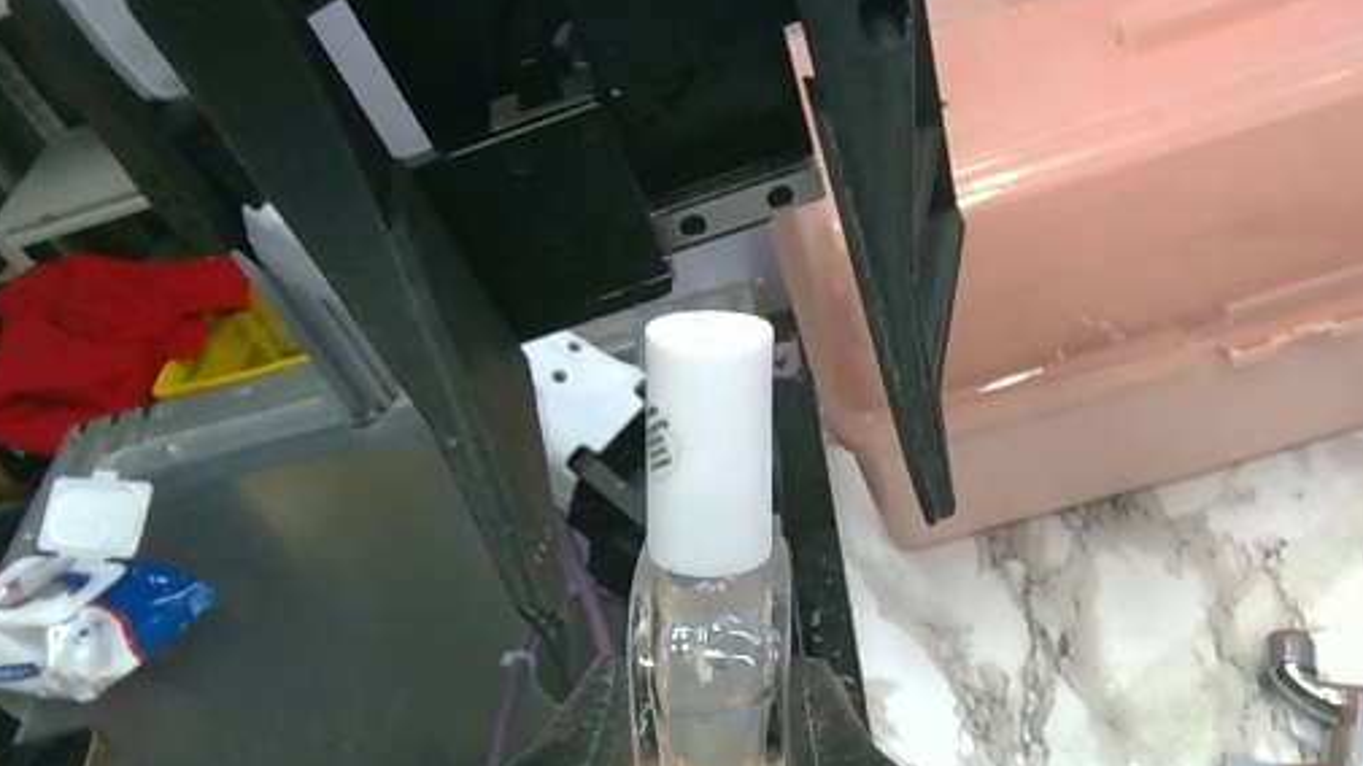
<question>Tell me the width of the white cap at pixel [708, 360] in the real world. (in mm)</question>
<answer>15 millimetres.</answer>
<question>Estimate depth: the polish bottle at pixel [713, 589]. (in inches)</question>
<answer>5 inches.</answer>
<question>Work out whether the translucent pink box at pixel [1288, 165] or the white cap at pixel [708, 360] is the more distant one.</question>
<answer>The translucent pink box.</answer>
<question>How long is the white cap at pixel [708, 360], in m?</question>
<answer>0.03 metres.</answer>
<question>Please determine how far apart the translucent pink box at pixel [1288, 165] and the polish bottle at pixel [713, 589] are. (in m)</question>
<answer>0.40 metres.</answer>
